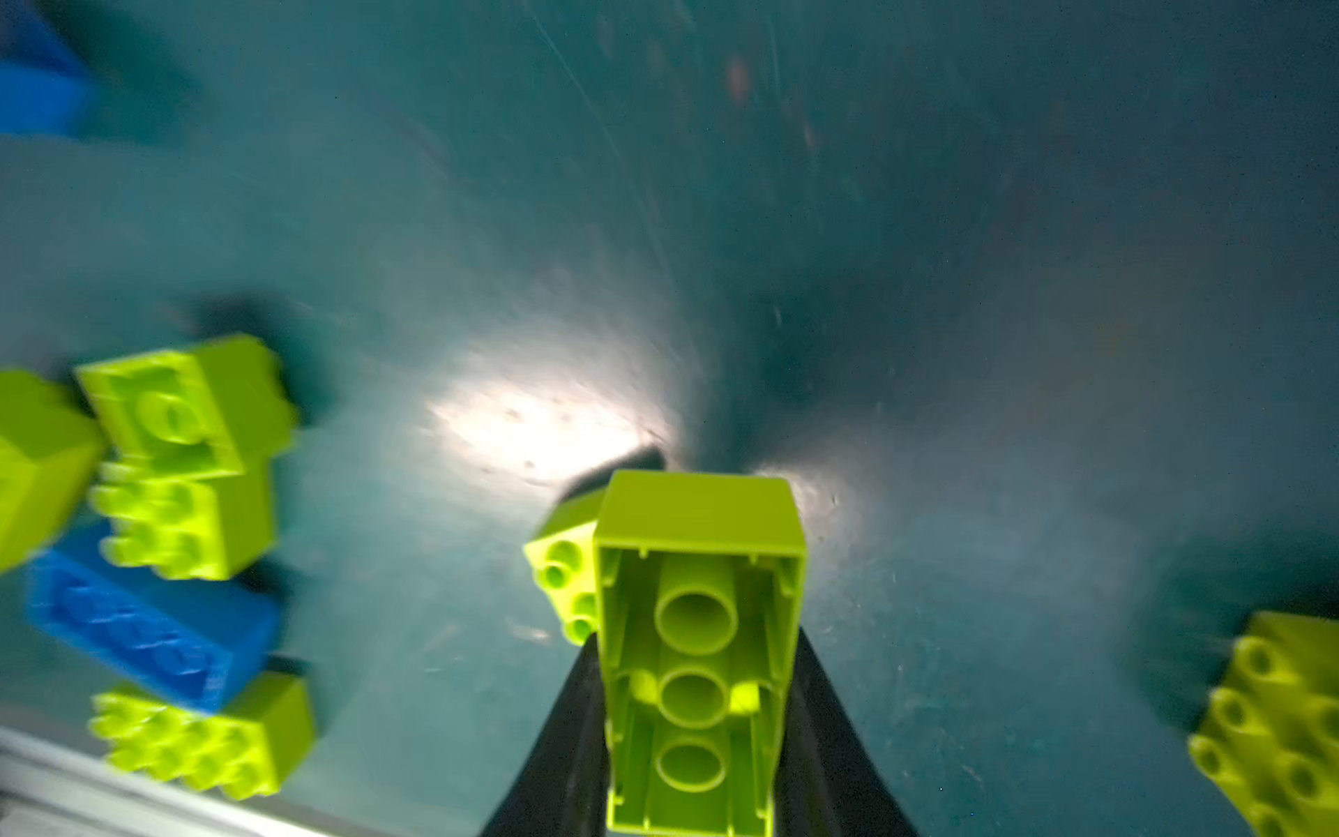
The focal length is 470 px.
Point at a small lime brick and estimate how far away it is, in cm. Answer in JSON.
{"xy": [197, 413], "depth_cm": 12.4}
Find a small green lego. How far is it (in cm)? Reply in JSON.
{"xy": [244, 748], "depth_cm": 16.3}
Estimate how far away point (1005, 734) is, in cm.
14.6
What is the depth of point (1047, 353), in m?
0.114
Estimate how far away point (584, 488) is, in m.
0.141
